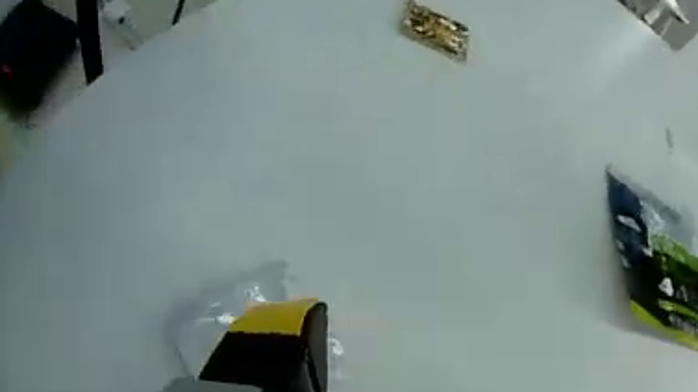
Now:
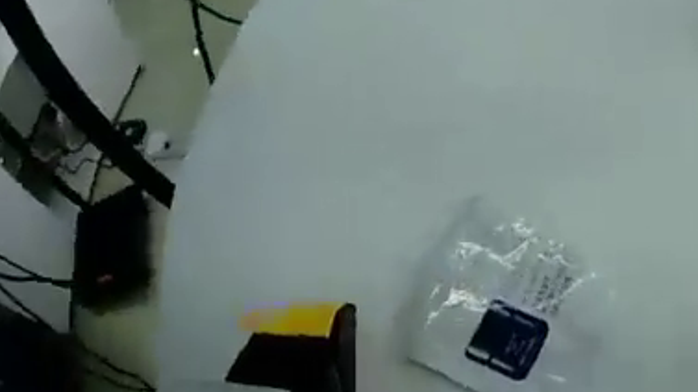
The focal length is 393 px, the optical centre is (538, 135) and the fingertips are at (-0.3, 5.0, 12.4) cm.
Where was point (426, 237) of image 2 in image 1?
[231, 266]
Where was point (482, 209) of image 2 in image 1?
[283, 273]
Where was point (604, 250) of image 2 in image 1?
[366, 365]
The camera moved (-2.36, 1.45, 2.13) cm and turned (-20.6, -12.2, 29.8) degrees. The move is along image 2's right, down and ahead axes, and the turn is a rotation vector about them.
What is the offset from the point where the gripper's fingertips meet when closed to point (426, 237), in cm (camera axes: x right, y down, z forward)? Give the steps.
Match in image 1: (231, 266)
Lens distortion: too large to triangulate
Estimated depth: about 13.6 cm
Right of the camera: about -4.1 cm
Down from the camera: about 3.8 cm
Offset = (right, down, depth) - fingertips = (-4.1, 3.8, 13.6) - (-0.3, 5.0, 12.4) = (-3.8, -1.2, 1.2) cm
Would the fingertips close on that exact spot? maybe
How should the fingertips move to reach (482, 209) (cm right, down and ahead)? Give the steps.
Match in image 1: (283, 273)
Lens distortion: too large to triangulate
Estimated depth: about 14.5 cm
Right of the camera = (x - centre x) * depth / focal length = (482 - 538) * 14.5 / 393 = -2.1 cm
Down from the camera = (y - centre y) * depth / focal length = (209 - 135) * 14.5 / 393 = 2.7 cm
Offset = (right, down, depth) - fingertips = (-2.1, 2.7, 14.5) - (-0.3, 5.0, 12.4) = (-1.8, -2.3, 2.1) cm
Would the fingertips close on that exact spot? no
